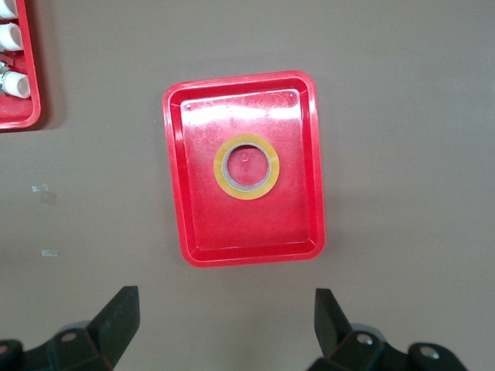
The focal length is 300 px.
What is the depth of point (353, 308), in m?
0.58
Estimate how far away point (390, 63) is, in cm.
52.4
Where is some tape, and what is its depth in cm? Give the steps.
Pixel: (240, 191)
Opposite edges: (231, 137), (261, 196)
Span in pixels = √((261 − 231)² + (196 − 137)²) = 66 px
True span ≈ 11.2 cm
Depth = focal length × true span / span in pixels = 300 × 11.2 / 66 = 50.9 cm
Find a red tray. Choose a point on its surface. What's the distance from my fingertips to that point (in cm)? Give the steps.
Where the fingertips would meet: at (229, 295), depth ≈ 16.4 cm
Red tray: at (230, 226), depth ≈ 57.2 cm
Forward = object depth − fingertip depth = 57.2 − 16.4 = 40.8 cm
Right of the fingertips ≈ -2.5 cm
Down from the fingertips ≈ 1.5 cm
Straight-line distance = √(forward² + right² + down²) = √(40.8² + (-2.5)² + 1.5²) = 40.9 cm
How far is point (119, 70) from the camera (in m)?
0.55
